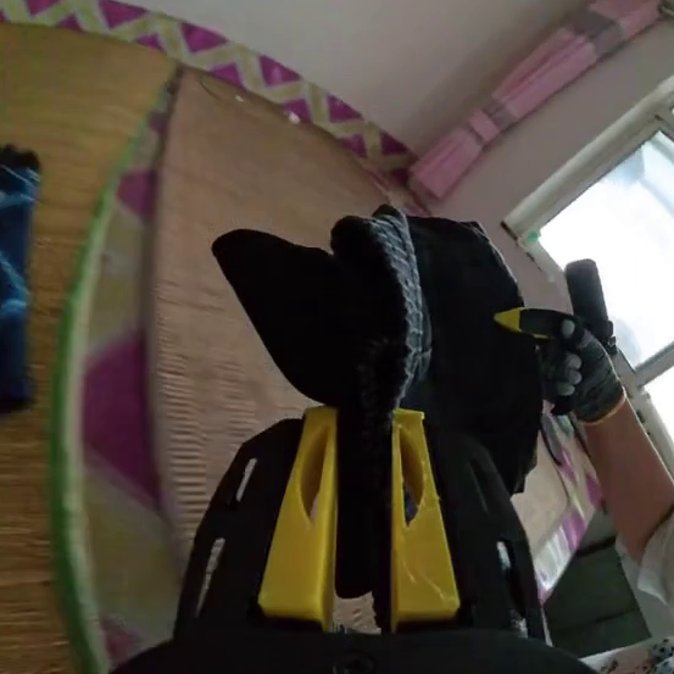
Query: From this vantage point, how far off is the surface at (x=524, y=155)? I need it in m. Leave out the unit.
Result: 1.716
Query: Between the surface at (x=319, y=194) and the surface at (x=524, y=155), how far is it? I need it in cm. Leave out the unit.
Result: 146.1
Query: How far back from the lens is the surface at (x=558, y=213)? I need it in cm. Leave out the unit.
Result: 168.0
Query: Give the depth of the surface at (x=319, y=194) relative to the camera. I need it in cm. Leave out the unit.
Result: 103.6
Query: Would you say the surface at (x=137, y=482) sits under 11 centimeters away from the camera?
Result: no
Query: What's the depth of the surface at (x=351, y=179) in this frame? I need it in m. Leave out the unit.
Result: 1.407
